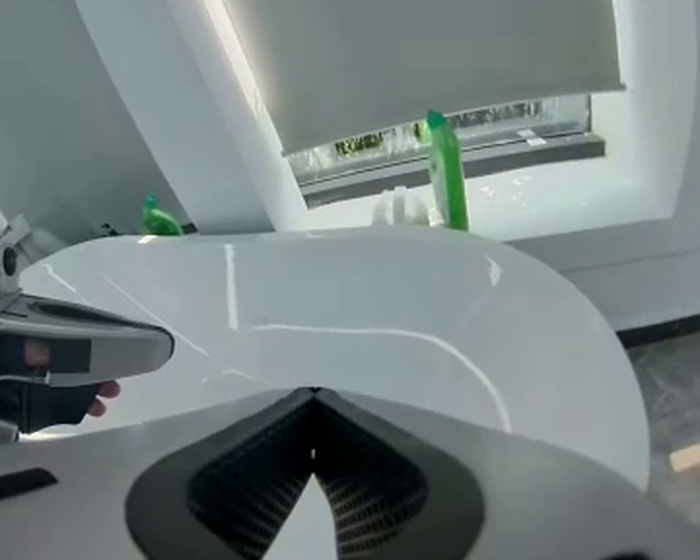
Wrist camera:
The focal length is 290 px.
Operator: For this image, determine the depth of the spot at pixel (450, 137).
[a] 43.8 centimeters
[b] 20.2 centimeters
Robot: a
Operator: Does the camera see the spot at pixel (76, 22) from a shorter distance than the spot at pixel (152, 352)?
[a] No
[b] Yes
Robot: a
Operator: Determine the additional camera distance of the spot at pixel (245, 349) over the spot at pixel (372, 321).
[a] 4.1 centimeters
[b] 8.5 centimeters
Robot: b
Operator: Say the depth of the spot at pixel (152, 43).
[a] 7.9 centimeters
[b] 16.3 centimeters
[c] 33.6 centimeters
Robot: c
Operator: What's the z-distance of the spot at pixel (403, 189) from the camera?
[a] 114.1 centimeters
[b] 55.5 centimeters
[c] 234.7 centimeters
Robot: b
